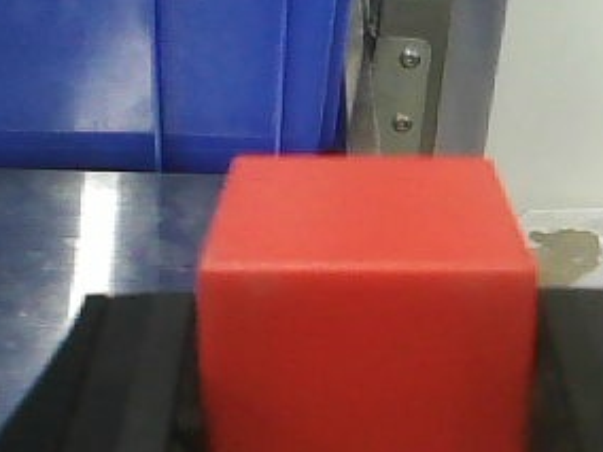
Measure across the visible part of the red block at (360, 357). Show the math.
Physical size ≈ 3.3 cm
Opposite edges: (200, 357), (531, 357)
Apparent size = 531 - 200 = 331 px
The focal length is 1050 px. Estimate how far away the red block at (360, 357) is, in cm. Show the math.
Depth = focal length · physical size / apparent size = 1050 · 3.3 / 331 = 10.5 cm
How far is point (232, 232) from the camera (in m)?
0.11
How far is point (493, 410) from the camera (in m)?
0.11
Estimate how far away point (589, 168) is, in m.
0.85
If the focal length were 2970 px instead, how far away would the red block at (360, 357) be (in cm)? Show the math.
Depth = focal length · physical size / apparent size = 2970 · 3.3 / 331 = 29.6 cm
